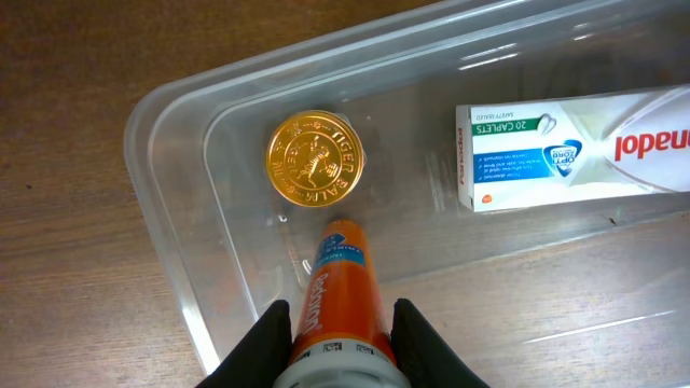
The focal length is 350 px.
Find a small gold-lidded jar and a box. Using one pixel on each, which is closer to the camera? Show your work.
Small gold-lidded jar: at (315, 155), depth ≈ 14.5 cm
Box: at (554, 151), depth ≈ 16.7 cm
Compare the depths: 14.5 < 16.7
Closer: small gold-lidded jar
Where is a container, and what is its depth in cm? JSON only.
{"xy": [458, 53], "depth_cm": 18.8}
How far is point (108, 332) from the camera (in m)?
0.22
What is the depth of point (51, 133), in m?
0.20
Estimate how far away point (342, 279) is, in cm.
11.1
